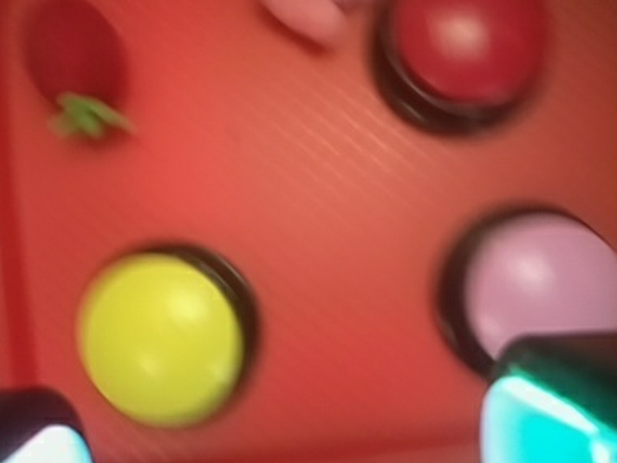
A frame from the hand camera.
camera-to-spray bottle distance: no spray bottle visible
